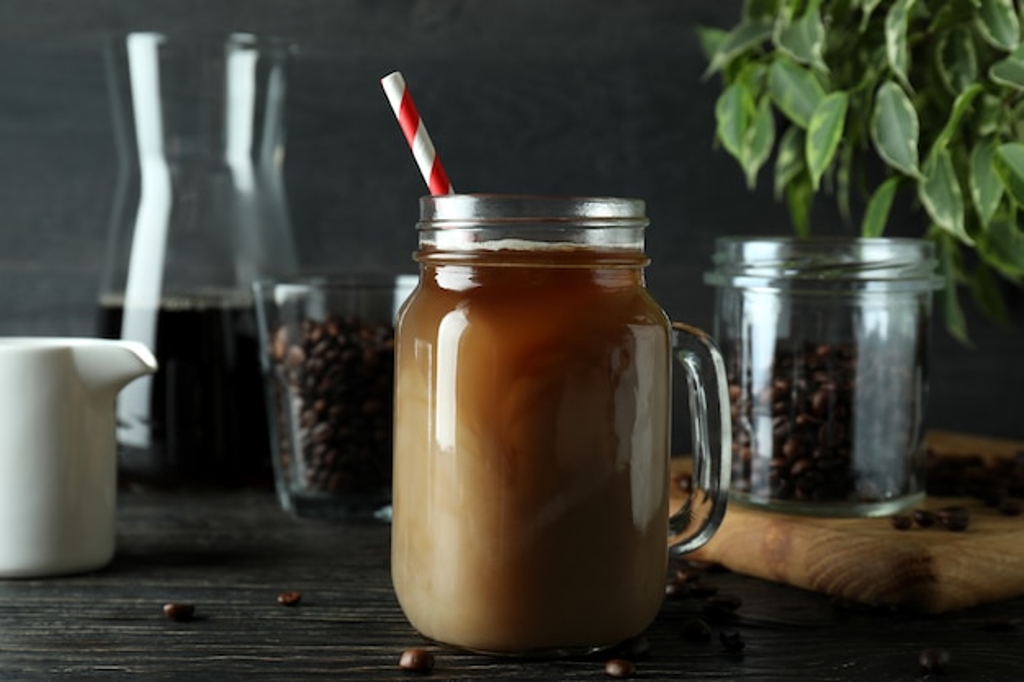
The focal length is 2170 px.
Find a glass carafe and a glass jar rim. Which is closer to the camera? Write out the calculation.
Glass carafe: pixel (197, 249), depth: about 87.9 cm
Glass jar rim: pixel (825, 264), depth: about 78.2 cm
Comparison: 78.2 < 87.9
Answer: glass jar rim
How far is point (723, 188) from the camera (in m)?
0.980
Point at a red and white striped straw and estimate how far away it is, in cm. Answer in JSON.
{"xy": [416, 134], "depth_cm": 66.9}
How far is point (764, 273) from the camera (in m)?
0.793
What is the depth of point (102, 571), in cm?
74.5
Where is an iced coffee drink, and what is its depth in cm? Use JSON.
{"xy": [530, 440], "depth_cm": 63.6}
